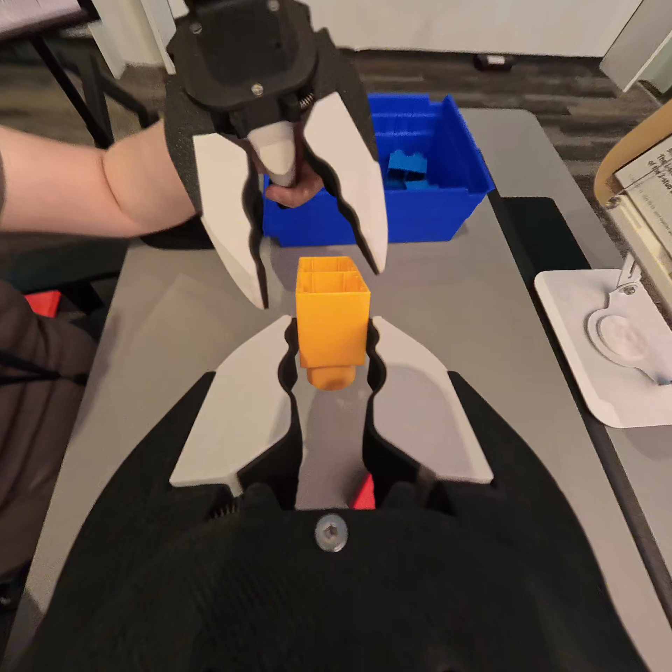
Need the farther of point [546, 24] and point [195, 39] from the camera.
Point [546, 24], by depth.
How much farther than point [410, 405] is point [125, 313] from the camera, in inches?
Around 11.1 inches deeper.
how far away is point [119, 200] from the camera in this shot
In inches, please.
The camera is 13.2 inches from point [119, 200].
how far between point [116, 223] and point [546, 24]
In inches, please.
Roughly 133.2 inches in a straight line.
What's the distance from my viewpoint to point [563, 70], in inches?
It's 91.1 inches away.
